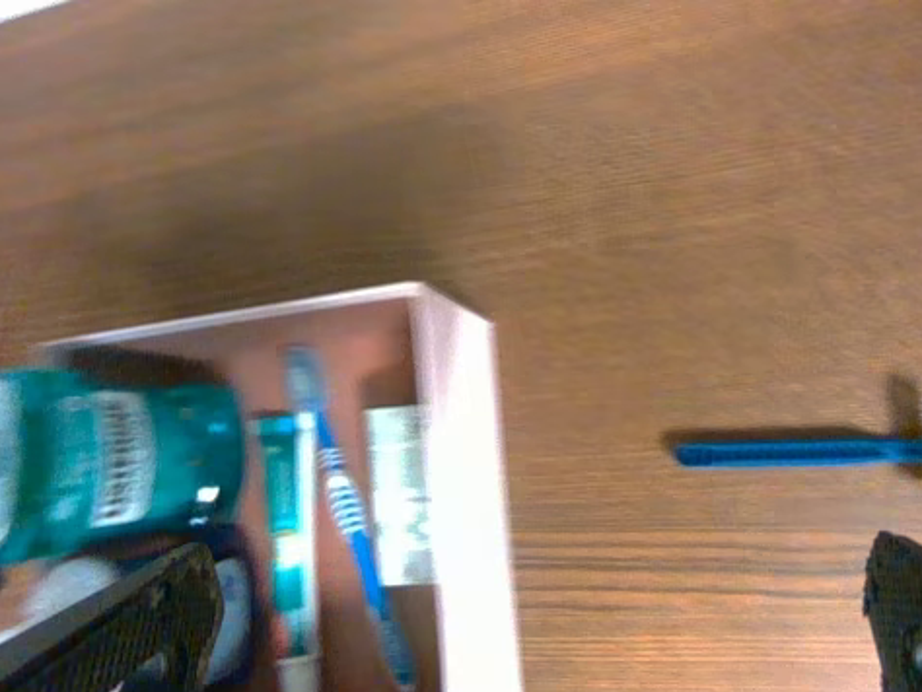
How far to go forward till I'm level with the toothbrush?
0.235 m
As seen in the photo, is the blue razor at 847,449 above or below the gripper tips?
above
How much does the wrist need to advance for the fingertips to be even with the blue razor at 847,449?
0.167 m
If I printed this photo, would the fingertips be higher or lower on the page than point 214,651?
higher
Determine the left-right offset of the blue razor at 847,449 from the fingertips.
right 0.146 m
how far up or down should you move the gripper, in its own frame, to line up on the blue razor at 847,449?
down 0.088 m
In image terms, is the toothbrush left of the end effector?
yep
